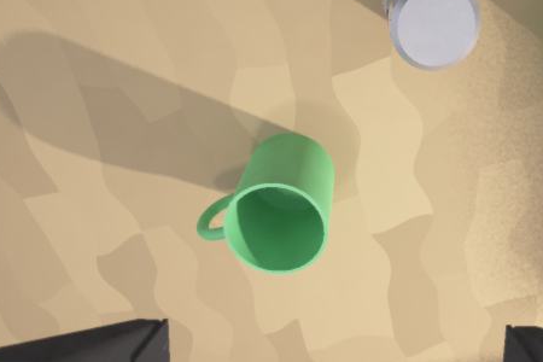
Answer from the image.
**my fingertips and the point at (286, 9): how far apart? No need to be exact. Don't use digits.**
three hundred eighty-seven millimetres

**How far must the fingertips go to be at the can? No need to be exact. Don't use digits.**
two hundred fifty-four millimetres

**Is the gripper more to the left than the mug is? Reply YES or NO.**
NO

**How far is the point at (188, 117) from the end of the gripper fingers? No need to be exact. Don't use digits.**
four hundred eighteen millimetres

**Determine if the point at (275, 30) is positioned left of the end effector. Reply YES or NO.**
YES

**Give the along-axis distance from the fingertip plane to the mug. No need to be exact. Don't use digits.**
four hundred two millimetres

**vertical gripper-frame offset to the point at (275, 30)? No need to be exact. Don't use digits.**
up one hundred four millimetres

